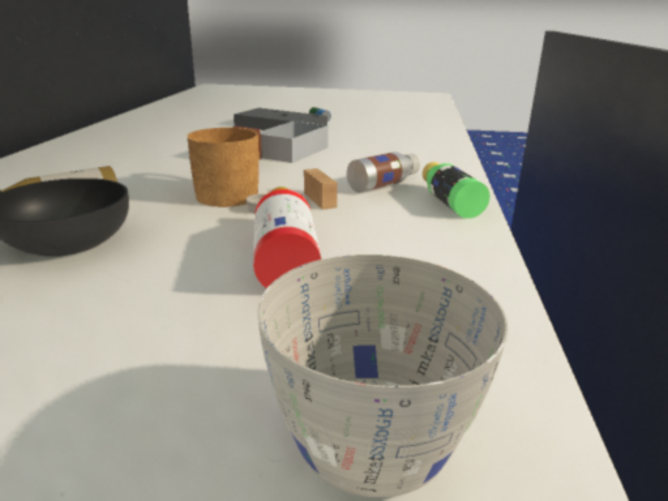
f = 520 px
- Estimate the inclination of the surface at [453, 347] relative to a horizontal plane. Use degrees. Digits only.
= 77
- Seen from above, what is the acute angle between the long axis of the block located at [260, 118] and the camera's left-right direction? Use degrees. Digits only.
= 28
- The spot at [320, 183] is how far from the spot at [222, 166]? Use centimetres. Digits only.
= 11.7
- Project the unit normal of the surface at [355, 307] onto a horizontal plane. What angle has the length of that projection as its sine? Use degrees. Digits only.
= 79
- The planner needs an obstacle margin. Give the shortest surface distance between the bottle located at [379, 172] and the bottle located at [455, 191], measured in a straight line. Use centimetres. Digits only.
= 2.0
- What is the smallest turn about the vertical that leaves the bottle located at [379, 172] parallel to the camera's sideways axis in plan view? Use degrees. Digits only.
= 39
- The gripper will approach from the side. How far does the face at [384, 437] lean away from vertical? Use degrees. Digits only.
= 11
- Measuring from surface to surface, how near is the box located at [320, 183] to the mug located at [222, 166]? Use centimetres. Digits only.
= 5.7
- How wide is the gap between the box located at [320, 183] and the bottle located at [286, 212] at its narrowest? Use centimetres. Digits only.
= 5.2
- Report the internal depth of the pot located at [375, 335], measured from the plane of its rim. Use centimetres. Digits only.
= 8.3
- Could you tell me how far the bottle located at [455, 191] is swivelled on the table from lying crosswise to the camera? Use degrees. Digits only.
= 76
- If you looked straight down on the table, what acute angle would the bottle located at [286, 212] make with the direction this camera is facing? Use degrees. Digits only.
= 8
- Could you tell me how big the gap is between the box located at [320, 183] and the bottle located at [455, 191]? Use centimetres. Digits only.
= 12.3
